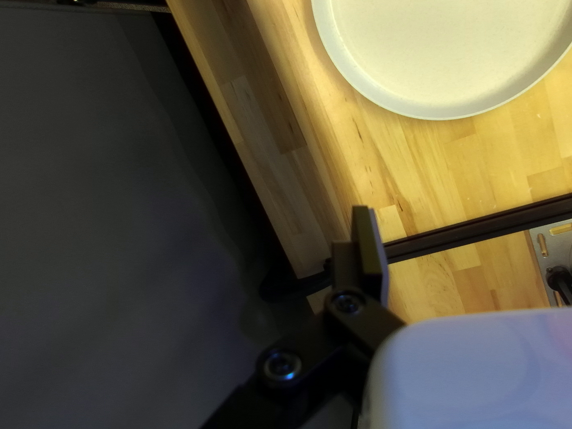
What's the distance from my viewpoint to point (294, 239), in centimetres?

Maybe 53.8 centimetres.

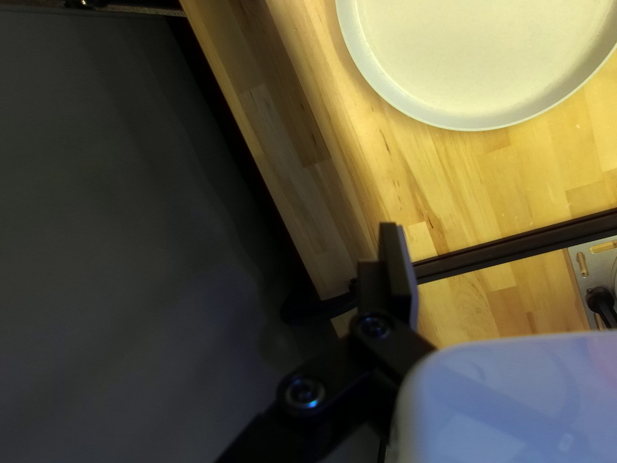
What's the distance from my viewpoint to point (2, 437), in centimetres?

Maybe 31.3 centimetres.

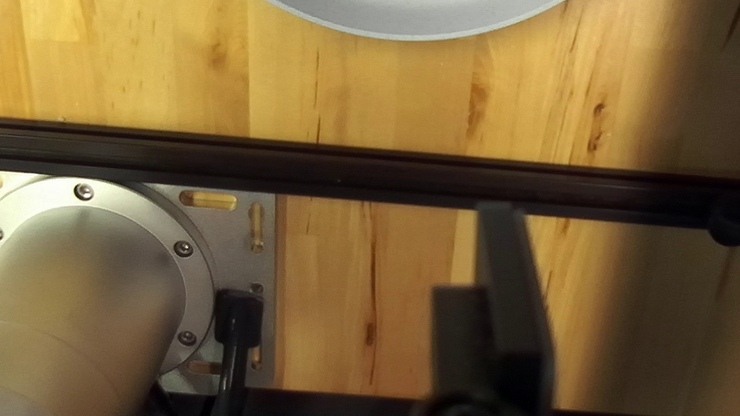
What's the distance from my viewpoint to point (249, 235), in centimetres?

Maybe 48.1 centimetres.

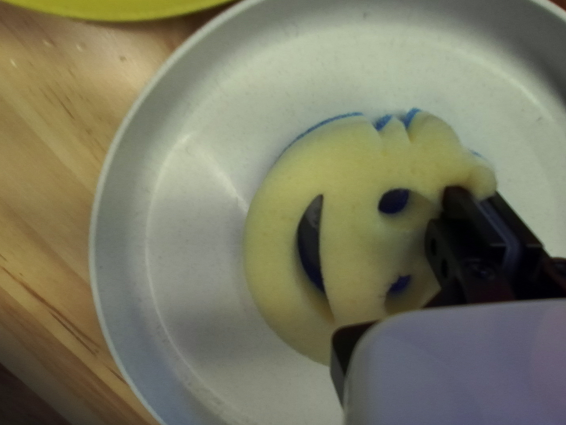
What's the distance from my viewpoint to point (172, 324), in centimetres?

Maybe 21.2 centimetres.

